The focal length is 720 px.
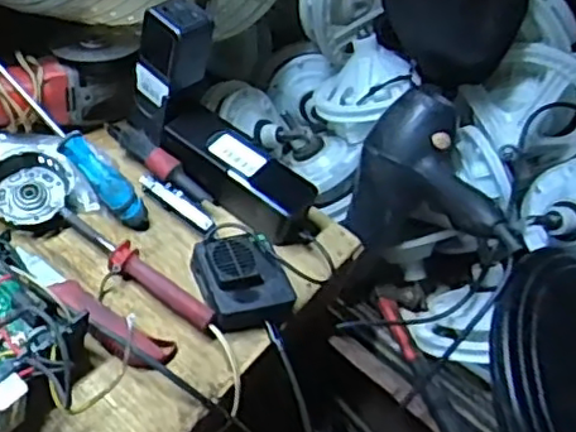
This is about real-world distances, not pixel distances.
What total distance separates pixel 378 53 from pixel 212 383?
1.472 ft

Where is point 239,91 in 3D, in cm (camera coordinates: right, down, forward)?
(-6.2, -15.6, 89.9)

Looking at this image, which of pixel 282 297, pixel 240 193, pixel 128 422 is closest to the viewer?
pixel 128 422

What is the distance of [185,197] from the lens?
0.704 meters

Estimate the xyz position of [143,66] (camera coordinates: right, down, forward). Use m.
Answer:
(-0.145, -0.151, 0.706)

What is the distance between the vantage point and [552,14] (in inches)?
33.91

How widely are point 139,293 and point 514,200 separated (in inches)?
17.88

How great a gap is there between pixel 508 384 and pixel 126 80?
1.447 feet

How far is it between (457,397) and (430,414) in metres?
0.104

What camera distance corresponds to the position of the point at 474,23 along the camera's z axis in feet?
2.694

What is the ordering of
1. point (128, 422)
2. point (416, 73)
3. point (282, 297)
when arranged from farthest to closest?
1. point (416, 73)
2. point (282, 297)
3. point (128, 422)

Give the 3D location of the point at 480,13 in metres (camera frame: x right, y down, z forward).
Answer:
(0.198, -0.218, 0.817)

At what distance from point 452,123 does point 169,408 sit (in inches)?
16.65

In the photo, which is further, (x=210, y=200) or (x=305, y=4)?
(x=305, y=4)

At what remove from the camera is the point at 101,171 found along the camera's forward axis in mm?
676

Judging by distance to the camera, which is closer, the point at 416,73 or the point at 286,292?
the point at 286,292

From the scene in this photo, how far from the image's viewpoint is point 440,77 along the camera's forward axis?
2.841ft

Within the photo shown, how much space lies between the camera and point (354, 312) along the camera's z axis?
86.7 centimetres

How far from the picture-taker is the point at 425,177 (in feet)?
2.484

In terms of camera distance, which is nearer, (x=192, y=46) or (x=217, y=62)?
(x=192, y=46)

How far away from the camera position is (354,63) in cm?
87.6

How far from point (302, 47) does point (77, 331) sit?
1.777 feet

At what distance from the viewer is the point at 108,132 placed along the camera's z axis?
0.749 metres
